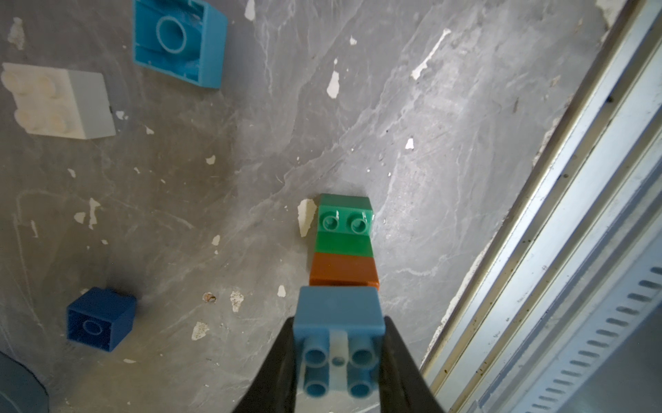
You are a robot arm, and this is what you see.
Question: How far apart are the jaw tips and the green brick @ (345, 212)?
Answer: Approximately 5.7 cm.

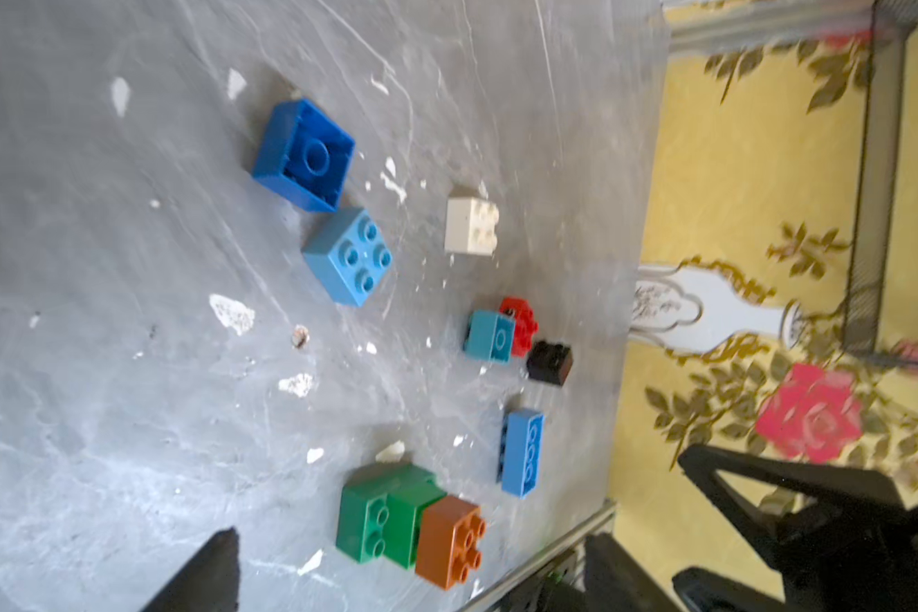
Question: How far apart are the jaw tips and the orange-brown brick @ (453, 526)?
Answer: Approximately 14.4 cm.

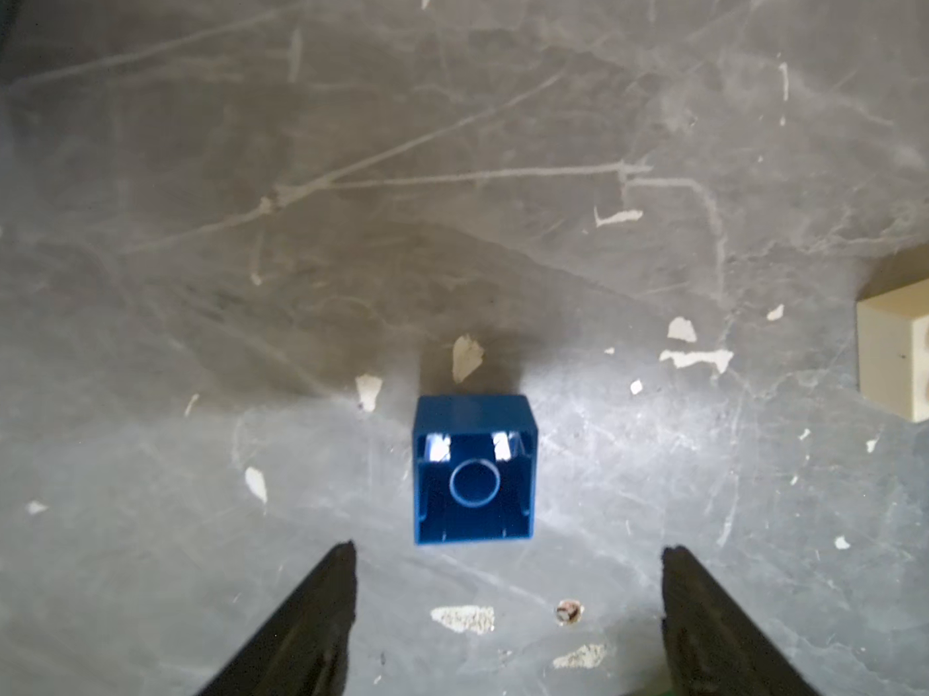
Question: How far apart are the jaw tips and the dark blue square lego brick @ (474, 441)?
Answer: Approximately 2.9 cm.

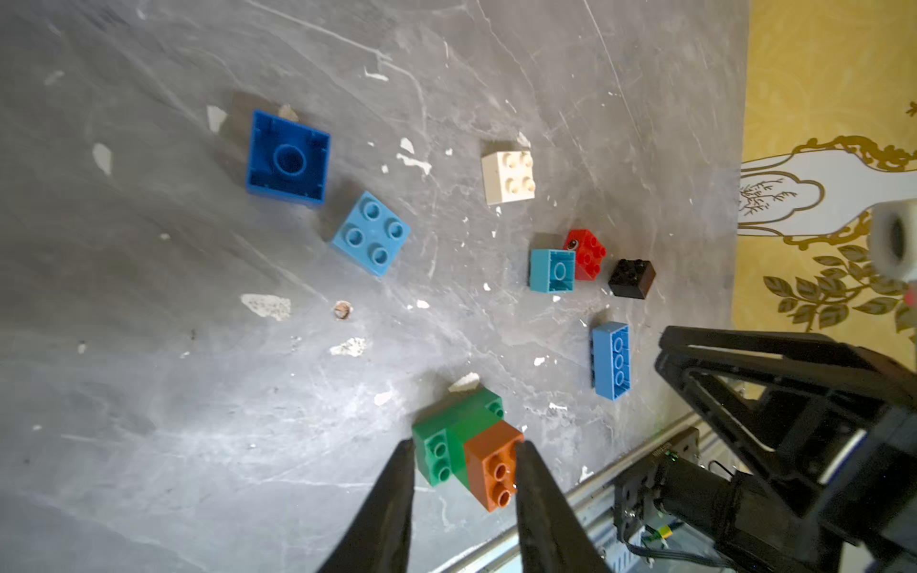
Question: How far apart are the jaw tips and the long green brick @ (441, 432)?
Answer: Approximately 11.5 cm.

